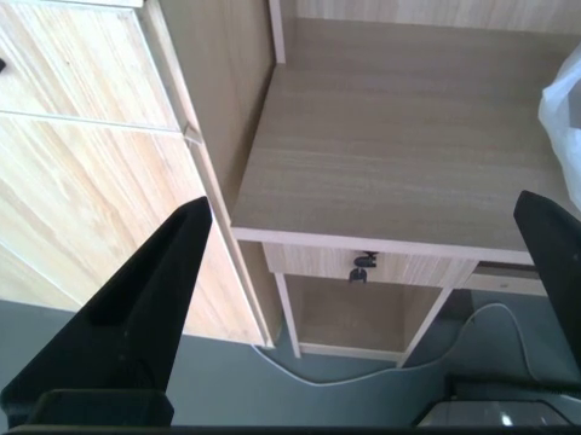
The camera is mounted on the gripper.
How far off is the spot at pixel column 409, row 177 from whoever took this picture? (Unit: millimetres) 515mm
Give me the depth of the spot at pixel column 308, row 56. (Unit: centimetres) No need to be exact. 68cm
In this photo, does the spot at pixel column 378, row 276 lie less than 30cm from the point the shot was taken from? no
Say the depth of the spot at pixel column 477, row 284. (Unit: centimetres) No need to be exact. 56cm
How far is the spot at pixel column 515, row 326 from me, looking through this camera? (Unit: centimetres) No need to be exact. 108cm
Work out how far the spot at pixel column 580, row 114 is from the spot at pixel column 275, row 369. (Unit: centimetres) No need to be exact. 89cm
